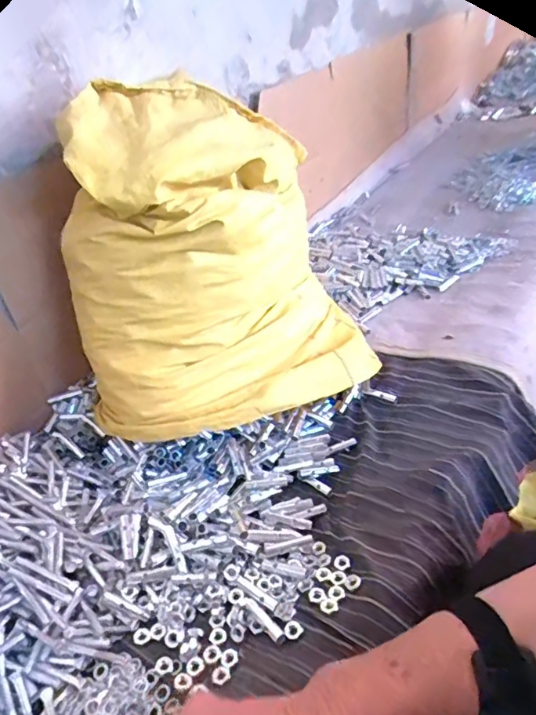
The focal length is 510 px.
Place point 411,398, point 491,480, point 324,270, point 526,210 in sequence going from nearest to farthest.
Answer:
point 491,480, point 411,398, point 324,270, point 526,210

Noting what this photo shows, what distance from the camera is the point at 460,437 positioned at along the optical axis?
54.1 cm

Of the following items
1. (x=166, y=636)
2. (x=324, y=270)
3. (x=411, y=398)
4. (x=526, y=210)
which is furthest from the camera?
(x=526, y=210)

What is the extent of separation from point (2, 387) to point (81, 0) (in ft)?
1.459

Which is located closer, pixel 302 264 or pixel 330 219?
pixel 302 264

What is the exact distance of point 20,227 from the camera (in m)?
0.566

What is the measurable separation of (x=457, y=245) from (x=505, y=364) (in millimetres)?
341

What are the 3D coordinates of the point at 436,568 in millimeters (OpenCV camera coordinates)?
(146, 183, 441)

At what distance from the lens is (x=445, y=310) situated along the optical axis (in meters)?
0.763

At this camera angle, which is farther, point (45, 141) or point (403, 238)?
point (403, 238)

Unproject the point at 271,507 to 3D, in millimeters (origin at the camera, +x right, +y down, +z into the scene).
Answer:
(4, 150, 508)

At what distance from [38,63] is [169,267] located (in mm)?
282

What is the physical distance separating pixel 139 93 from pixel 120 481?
1.310ft

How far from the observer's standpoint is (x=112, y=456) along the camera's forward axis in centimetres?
57.3

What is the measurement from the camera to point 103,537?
1.604 feet

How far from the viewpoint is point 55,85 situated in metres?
0.572

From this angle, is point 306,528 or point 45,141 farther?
point 45,141

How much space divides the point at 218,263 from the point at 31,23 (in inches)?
12.74

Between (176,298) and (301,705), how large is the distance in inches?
14.16

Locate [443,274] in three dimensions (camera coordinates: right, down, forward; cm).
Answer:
(29.7, -14.0, 86.1)

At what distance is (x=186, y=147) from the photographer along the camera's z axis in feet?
1.550

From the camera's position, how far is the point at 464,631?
0.312 m

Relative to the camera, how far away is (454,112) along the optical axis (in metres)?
1.566
